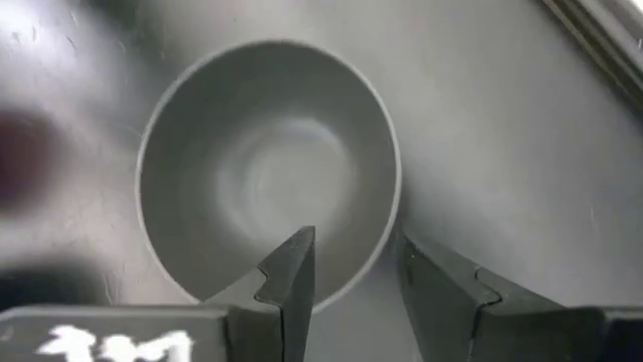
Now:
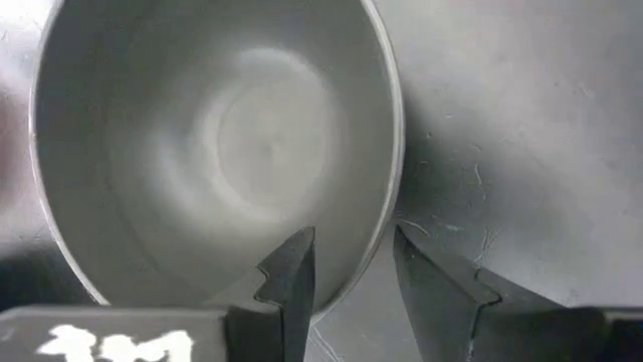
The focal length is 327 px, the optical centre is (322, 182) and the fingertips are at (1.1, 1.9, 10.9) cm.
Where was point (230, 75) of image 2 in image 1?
[275, 136]
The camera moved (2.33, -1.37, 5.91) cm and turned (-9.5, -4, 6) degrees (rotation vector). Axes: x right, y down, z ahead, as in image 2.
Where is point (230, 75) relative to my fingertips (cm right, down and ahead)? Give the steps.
In image 1: (275, 136)
Lens distortion: small
Corrected for the turn = (275, 136) rotated by (9.5, 4, -6) degrees = (289, 84)
Disparity in x = 289 − 230 = 59 px
Pixels from centre = 289 − 322 = -33 px
Depth = (focal length × move right − pixels from centre × move ahead) ÷ disparity = (327 × 2.33 − (-33) × 5.91) ÷ 59 = (761.91 − (-195.03)) ÷ 59 = 956.94 ÷ 59 = 16.2 cm
Right of the camera = (x − centre x) × depth ÷ focal length = (230 − 322) × 16.2 ÷ 327 = -4.6 cm
Down from the camera = (y − centre y) × depth ÷ focal length = (75 − 182) × 16.2 ÷ 327 = -5.3 cm
Offset = (right, down, depth) − fingertips = (-4.6, -5.3, 16.2) − (1.1, 1.9, 10.9) = (-5.7, -7.2, 5.3) cm
Would closing now pinch that exact spot? no
